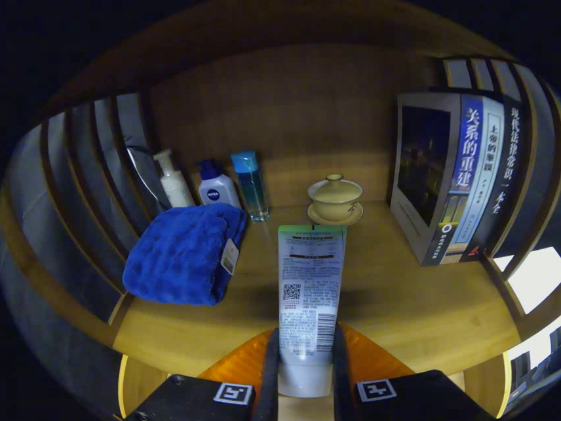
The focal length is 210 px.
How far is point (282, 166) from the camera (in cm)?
36.2
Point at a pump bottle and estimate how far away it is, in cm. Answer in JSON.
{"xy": [172, 181], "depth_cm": 33.2}
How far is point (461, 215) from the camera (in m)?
0.188
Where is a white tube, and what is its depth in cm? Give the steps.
Pixel: (307, 303)
Edges: (278, 311), (337, 311)
Size in the image = 337 − 278 = 59 px
Physical size ≈ 3.6 cm
Depth = focal length × physical size / size in the image = 210 × 3.6 / 59 = 12.8 cm
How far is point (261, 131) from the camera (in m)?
0.315
